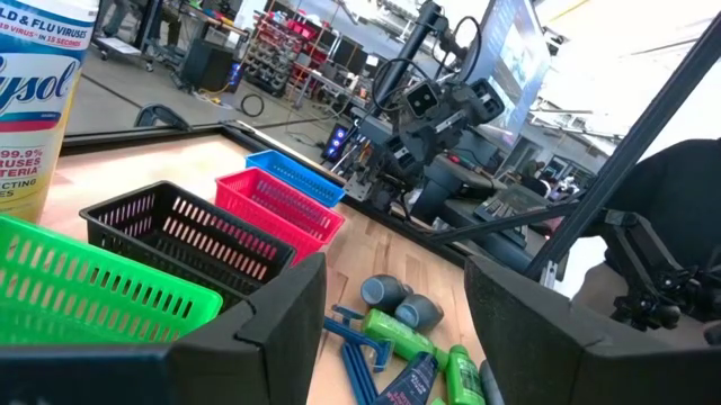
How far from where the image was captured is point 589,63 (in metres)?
3.659

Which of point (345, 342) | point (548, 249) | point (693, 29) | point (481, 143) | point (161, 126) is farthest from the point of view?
point (693, 29)

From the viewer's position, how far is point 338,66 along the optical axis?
3.803 meters

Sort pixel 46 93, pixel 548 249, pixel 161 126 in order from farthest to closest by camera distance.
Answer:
pixel 548 249 > pixel 161 126 > pixel 46 93

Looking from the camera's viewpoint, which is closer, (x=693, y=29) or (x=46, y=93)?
(x=46, y=93)

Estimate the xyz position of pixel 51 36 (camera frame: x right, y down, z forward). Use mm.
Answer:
(-191, -104, 221)

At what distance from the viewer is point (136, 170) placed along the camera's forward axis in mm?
549

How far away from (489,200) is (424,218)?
0.245 meters

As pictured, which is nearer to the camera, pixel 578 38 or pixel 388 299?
pixel 388 299

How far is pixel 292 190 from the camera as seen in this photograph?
1.877ft

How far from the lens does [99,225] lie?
30.5 cm

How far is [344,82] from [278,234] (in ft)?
11.878

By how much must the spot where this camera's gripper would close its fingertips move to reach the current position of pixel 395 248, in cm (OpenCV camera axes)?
(5.8, 7.0, 66.7)

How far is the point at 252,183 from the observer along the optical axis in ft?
1.871

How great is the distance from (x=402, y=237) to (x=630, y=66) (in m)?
3.951

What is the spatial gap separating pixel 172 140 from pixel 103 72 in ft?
10.454

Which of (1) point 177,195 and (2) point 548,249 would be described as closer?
(1) point 177,195

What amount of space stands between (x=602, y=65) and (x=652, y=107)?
3.540 m

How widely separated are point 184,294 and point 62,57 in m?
0.179

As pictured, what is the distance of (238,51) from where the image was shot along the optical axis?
3.800 meters

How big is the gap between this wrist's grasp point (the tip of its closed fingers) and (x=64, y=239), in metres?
0.262

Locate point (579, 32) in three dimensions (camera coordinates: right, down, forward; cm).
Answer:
(218.1, -176.5, 365.0)

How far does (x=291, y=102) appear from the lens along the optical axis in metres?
4.123

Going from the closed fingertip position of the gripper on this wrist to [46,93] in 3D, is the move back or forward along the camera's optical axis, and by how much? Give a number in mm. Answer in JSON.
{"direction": "forward", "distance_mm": 127}

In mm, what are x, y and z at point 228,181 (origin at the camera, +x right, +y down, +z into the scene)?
(-189, -35, 508)

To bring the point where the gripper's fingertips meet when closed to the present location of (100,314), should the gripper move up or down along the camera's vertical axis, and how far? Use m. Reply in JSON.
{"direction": "down", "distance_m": 0.064}

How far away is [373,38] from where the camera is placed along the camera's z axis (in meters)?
3.711
